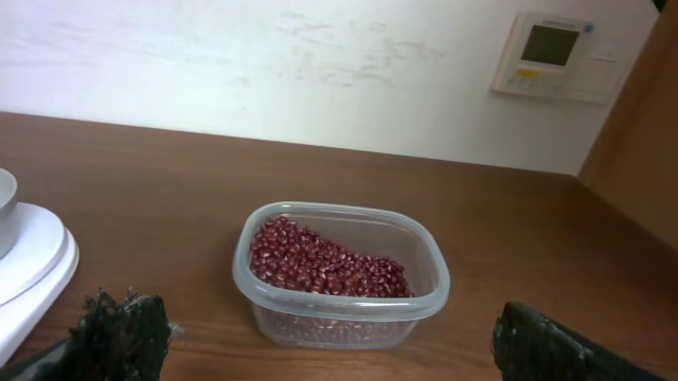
Relative to the camera, what is the 3D location of the wall thermostat? Give three values in cm along the axes x right, y down, z forward.
(35.4, -24.5, 57.2)

